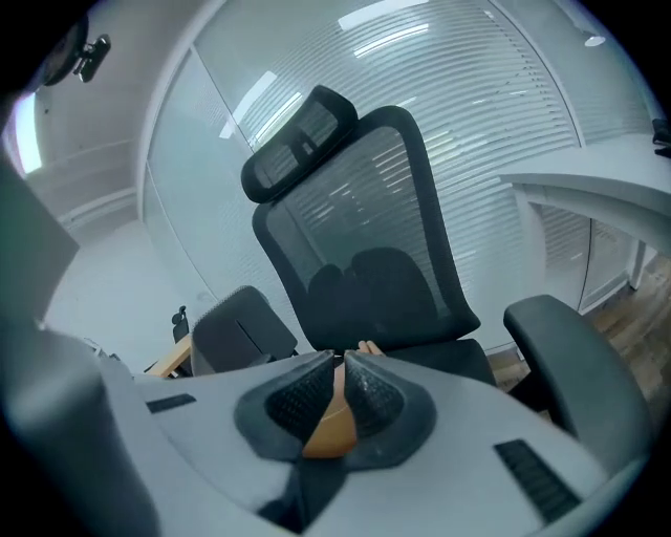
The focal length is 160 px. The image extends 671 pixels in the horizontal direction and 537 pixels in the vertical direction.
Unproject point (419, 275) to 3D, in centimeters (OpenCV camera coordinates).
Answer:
(16.6, 1.1, 29.5)

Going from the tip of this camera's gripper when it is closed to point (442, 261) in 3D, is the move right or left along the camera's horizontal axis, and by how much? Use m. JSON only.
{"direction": "right", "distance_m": 0.207}

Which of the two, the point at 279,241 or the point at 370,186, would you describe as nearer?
the point at 370,186

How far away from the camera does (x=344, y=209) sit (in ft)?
1.13

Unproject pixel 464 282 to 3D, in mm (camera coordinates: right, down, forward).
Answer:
(384, 38, 398)

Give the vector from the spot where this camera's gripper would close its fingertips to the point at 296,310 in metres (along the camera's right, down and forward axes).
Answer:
(-0.117, 0.072, 0.360)

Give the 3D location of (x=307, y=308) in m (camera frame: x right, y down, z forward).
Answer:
(-0.084, 0.113, 0.448)

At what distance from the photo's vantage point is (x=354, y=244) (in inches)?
13.71

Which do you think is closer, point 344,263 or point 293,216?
point 344,263

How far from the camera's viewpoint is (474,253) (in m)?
0.36

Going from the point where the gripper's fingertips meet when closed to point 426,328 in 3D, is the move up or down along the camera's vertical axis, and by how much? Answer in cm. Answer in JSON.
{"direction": "down", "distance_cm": 8.3}

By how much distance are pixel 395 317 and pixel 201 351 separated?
0.56m

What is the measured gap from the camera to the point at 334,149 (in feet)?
1.05

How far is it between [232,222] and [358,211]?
68.7cm

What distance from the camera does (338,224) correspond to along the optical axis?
358mm

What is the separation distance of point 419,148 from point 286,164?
13.00 inches

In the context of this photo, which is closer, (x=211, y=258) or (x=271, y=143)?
(x=271, y=143)

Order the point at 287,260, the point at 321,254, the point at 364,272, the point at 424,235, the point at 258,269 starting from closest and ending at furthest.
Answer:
the point at 424,235 → the point at 364,272 → the point at 321,254 → the point at 287,260 → the point at 258,269

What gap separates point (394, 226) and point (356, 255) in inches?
4.06

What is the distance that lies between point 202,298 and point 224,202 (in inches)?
46.82

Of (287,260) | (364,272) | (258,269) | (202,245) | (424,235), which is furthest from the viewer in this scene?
(202,245)

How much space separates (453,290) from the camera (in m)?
0.27

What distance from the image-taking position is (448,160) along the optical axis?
11.34 inches

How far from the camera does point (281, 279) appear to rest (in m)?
0.47

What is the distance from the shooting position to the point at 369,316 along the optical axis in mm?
374

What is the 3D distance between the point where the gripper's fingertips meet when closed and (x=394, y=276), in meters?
0.25

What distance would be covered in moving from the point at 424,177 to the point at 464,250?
249 mm
